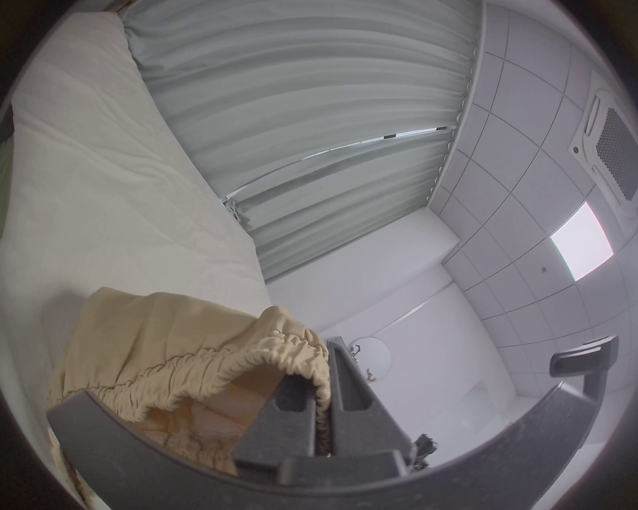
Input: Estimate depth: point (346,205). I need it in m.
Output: 1.759 m
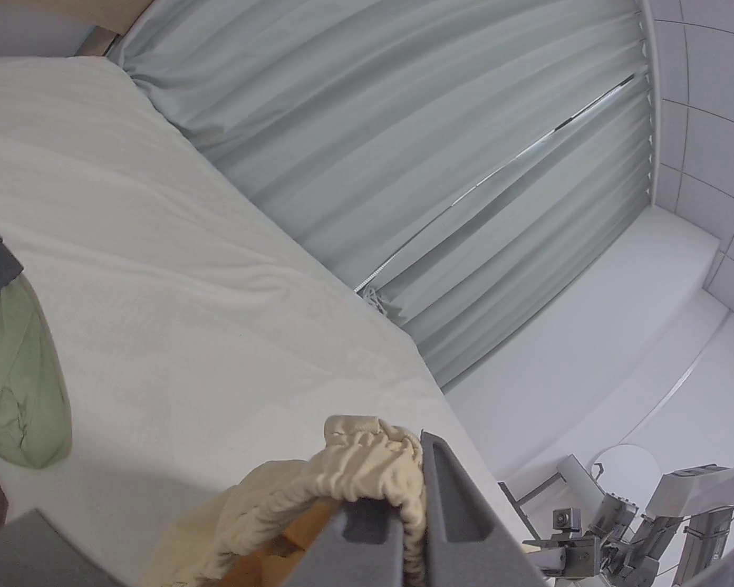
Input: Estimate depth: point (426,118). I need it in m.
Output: 0.982 m
